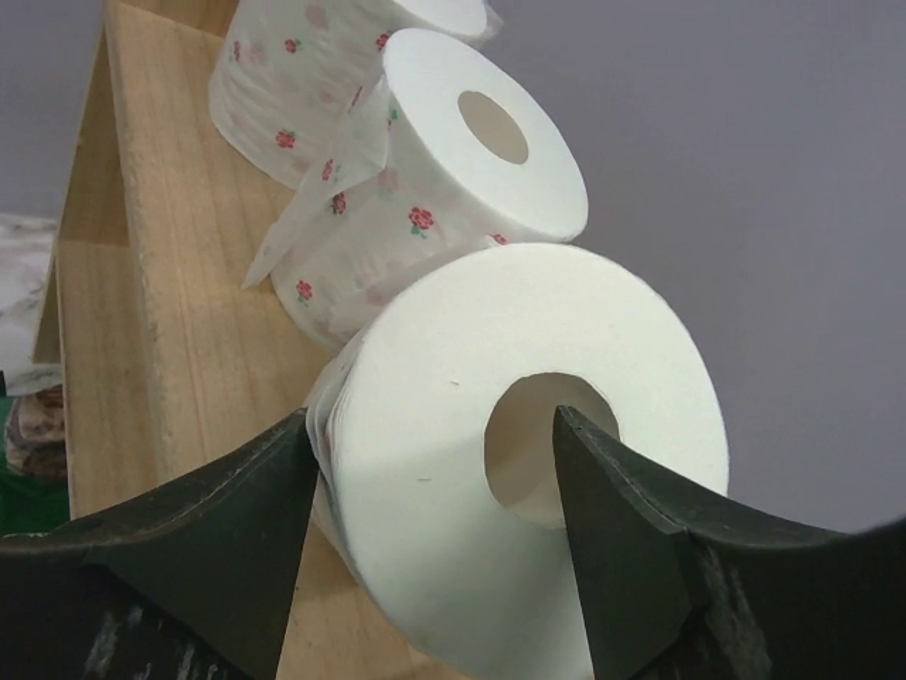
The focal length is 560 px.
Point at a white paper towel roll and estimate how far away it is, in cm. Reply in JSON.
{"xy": [514, 332], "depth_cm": 13.0}
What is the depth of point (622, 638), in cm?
8.7
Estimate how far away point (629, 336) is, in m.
0.136
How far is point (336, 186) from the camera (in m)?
0.211
